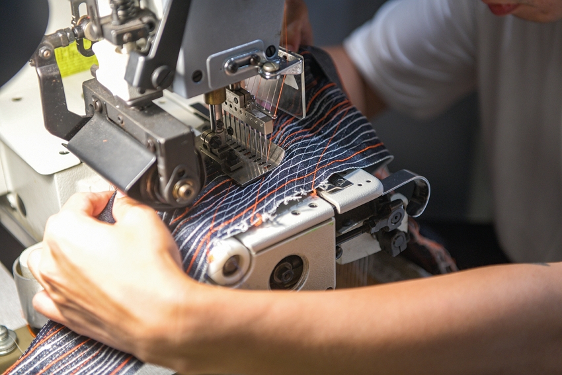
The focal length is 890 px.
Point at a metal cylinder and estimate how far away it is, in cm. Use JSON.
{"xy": [28, 297], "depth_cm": 59.6}
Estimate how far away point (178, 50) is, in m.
0.52
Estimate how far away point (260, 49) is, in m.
0.55
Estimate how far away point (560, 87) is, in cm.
82.6
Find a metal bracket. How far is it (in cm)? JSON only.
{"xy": [55, 86], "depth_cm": 56.6}
